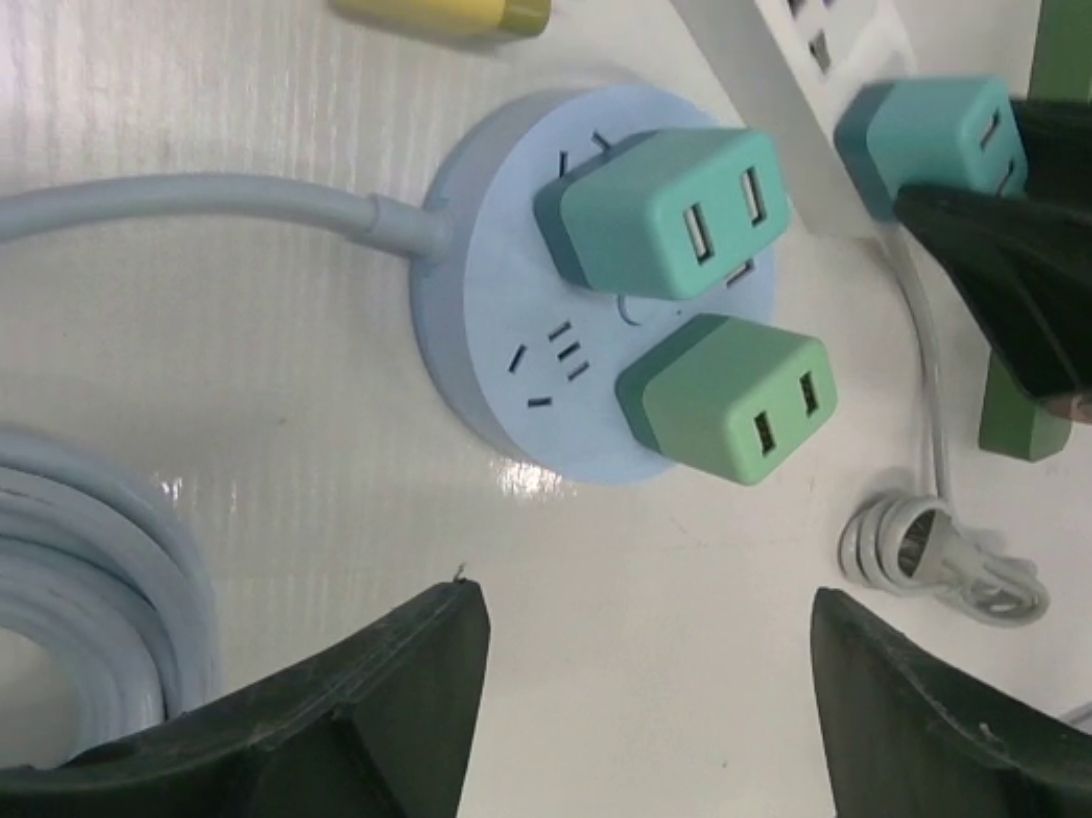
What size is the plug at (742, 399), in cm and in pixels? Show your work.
Actual span ≈ 5.4 cm
Edges: (633, 363), (819, 425)
Apparent span = √((819 − 633)² + (425 − 363)²) = 196 px
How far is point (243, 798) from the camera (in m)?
0.068
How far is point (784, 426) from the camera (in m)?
0.211
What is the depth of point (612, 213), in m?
0.174
